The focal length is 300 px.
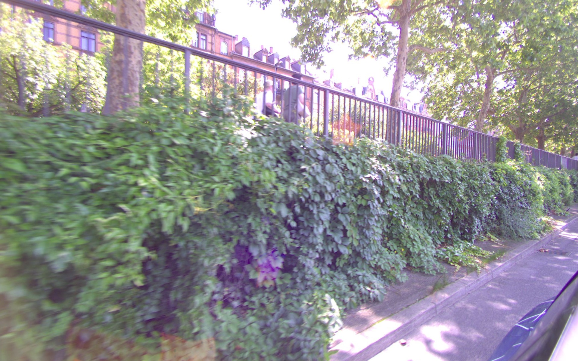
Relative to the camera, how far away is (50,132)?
2.01m

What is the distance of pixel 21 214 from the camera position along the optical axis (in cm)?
160

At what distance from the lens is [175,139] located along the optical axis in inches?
99.4

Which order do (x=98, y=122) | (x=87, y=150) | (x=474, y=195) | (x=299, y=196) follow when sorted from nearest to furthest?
(x=87, y=150), (x=98, y=122), (x=299, y=196), (x=474, y=195)

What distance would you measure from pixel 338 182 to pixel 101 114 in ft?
7.82

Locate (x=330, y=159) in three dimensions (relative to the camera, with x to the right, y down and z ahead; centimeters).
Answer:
(50, -19, 329)

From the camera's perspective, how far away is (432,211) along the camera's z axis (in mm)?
5548

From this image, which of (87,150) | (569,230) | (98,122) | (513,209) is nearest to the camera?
(87,150)

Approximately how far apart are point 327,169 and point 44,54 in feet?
8.35

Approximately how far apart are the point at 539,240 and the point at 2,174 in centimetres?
889

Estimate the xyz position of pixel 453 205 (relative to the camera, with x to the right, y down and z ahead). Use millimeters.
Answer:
(3183, 519, 5642)

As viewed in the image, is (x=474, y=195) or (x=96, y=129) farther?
(x=474, y=195)

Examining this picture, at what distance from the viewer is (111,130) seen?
2.34 metres

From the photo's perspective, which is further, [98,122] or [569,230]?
[569,230]

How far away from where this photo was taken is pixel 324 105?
4.20 m

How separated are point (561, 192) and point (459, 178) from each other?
11.5 metres

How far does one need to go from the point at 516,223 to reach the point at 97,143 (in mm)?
8535

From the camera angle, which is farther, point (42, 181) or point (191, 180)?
point (191, 180)

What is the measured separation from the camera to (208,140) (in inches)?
101

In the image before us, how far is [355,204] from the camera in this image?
367 centimetres

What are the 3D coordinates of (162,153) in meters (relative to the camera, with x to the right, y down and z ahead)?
(-0.93, -0.17, 2.28)

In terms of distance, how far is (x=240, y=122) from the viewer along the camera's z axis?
3109 mm

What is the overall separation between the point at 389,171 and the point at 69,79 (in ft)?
11.9
